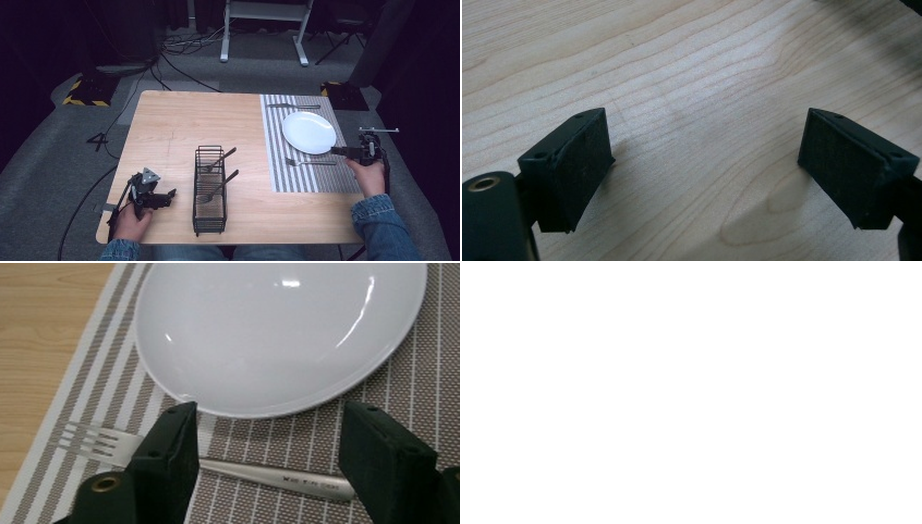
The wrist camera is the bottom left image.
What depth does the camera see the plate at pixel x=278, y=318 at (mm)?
217
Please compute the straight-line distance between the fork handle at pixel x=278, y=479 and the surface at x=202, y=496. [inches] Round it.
2
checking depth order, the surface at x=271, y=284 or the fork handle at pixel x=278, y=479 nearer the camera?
fork handle at pixel x=278, y=479
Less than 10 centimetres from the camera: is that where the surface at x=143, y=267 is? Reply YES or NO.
NO
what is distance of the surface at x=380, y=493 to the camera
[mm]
74
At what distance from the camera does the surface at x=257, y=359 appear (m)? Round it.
0.21
